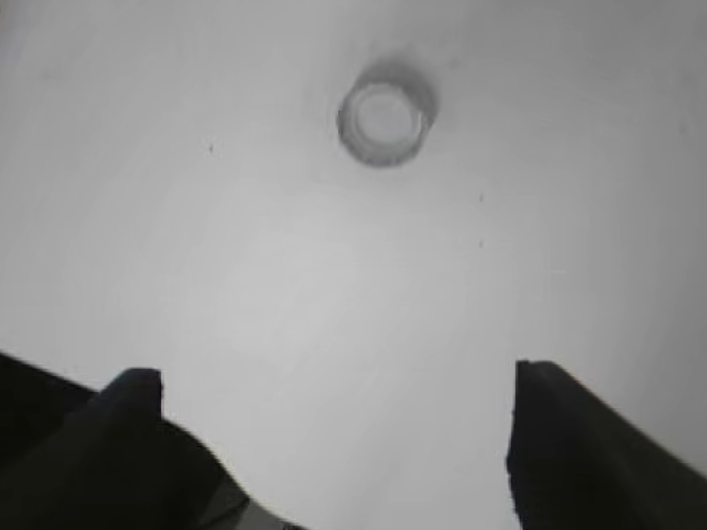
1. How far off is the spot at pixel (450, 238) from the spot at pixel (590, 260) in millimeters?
49
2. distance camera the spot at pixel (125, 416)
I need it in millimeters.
100
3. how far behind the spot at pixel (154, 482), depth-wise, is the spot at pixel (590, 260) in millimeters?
136
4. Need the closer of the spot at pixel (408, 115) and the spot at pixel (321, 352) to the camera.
spot at pixel (408, 115)
